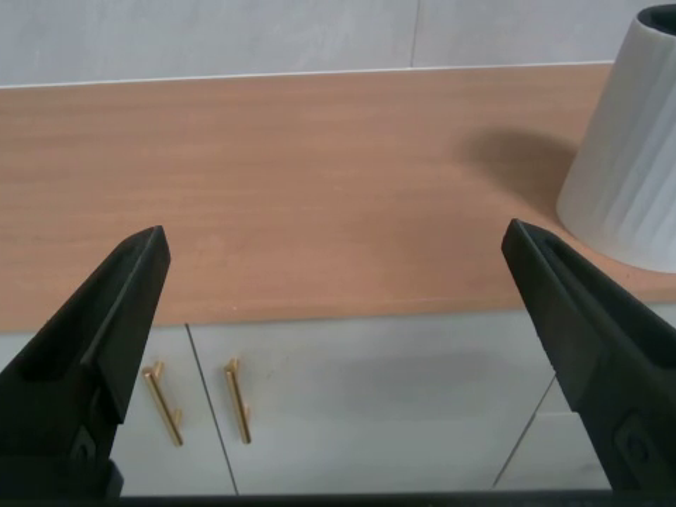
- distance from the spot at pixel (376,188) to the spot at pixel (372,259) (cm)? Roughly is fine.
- approx. 14 centimeters
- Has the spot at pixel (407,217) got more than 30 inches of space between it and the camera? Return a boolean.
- false
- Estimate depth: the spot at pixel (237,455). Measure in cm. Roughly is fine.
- approx. 64 centimeters
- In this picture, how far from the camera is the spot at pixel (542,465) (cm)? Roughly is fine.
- approx. 76 centimeters
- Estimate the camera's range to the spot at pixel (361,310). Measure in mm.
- approx. 413 millimeters
